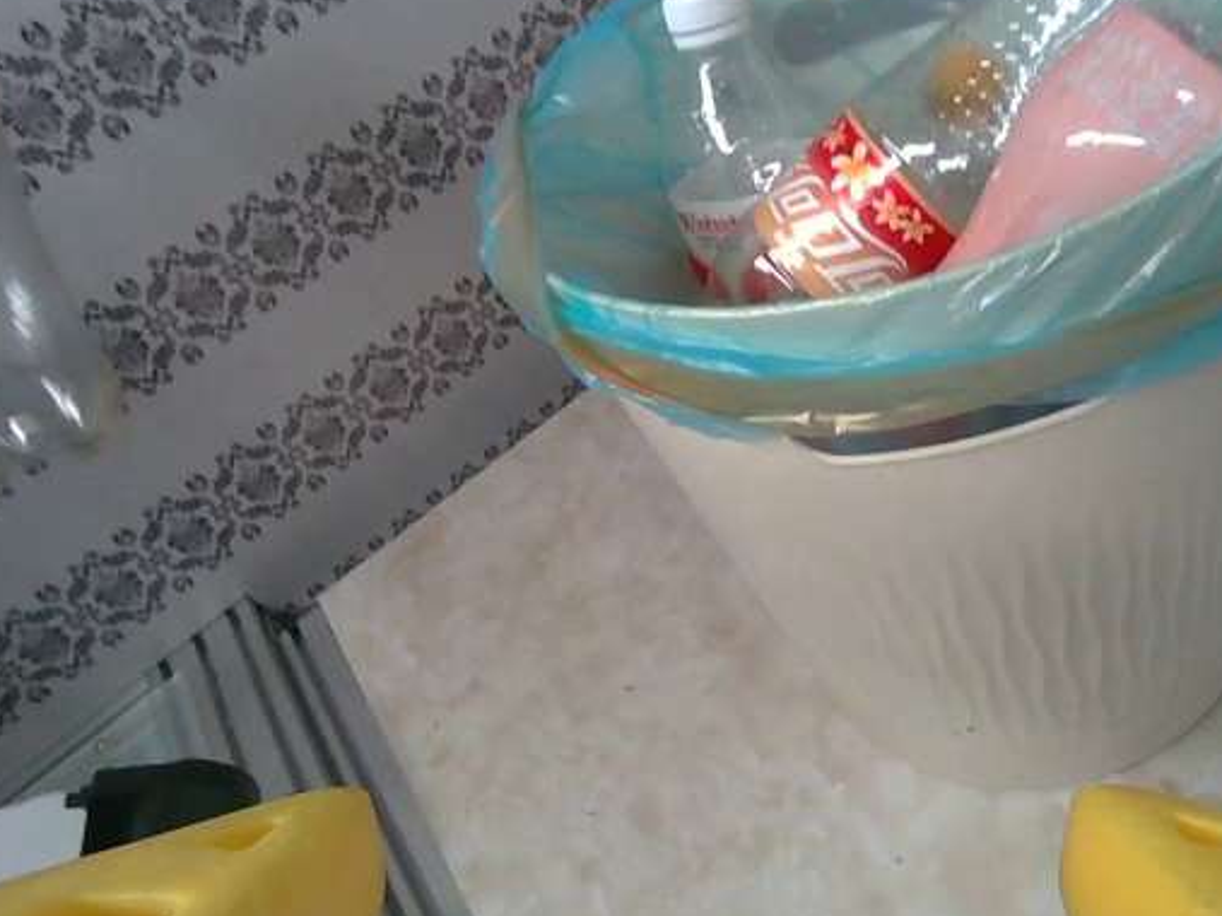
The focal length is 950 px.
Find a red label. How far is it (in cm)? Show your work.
Pixel: (847, 225)
Edge pixels: (795, 286), (902, 179)
Apparent size = sqrt((902 - 795)^2 + (286 - 179)^2) = 151 px
Physical size ≈ 4.6 cm
Distance from the camera = focal length * physical size / apparent size = 950 * 4.6 / 151 = 28.9 cm
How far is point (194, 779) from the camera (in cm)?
42.0
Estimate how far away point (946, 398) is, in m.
0.222
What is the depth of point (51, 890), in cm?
7.0
